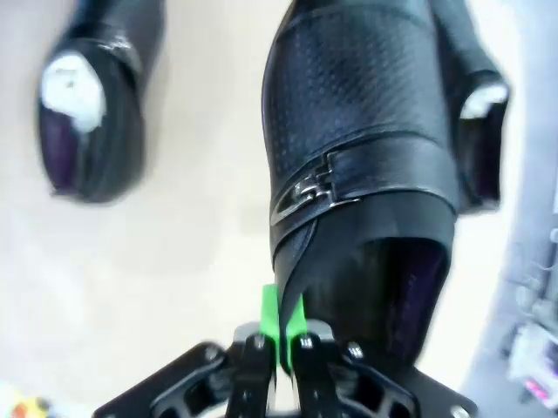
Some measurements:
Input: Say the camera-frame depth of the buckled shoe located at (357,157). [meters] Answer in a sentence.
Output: Relative to the camera, the buckled shoe located at (357,157) sits at a depth of 0.112 meters.
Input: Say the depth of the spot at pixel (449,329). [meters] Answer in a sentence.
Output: Relative to the camera, the spot at pixel (449,329) sits at a depth of 0.365 meters.
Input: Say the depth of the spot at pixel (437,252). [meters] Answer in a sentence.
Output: Relative to the camera, the spot at pixel (437,252) sits at a depth of 0.117 meters.
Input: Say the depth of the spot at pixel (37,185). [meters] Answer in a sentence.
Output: Relative to the camera, the spot at pixel (37,185) sits at a depth of 0.270 meters.
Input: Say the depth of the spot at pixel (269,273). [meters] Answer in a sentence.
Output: Relative to the camera, the spot at pixel (269,273) sits at a depth of 0.317 meters.
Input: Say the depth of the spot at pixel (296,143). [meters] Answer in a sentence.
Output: Relative to the camera, the spot at pixel (296,143) sits at a depth of 0.127 meters.
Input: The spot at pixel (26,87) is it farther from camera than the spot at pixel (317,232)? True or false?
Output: True.
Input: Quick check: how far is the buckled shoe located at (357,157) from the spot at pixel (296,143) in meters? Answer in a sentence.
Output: From the buckled shoe located at (357,157) to the spot at pixel (296,143) it is 0.028 meters.
